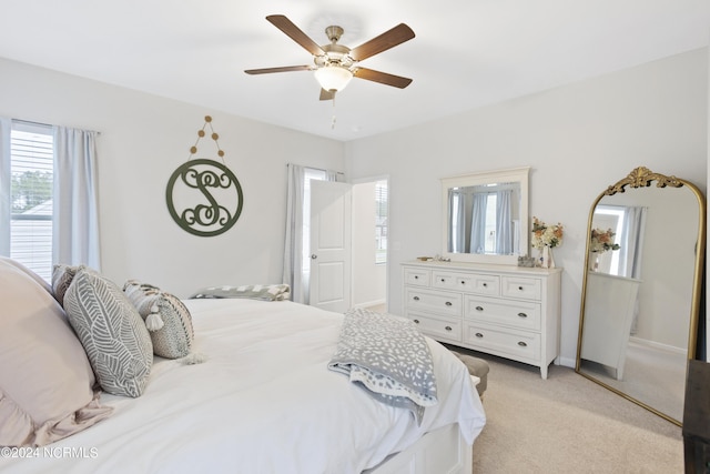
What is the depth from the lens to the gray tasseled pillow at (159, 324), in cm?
148.0
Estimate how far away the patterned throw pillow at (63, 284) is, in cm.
137.0
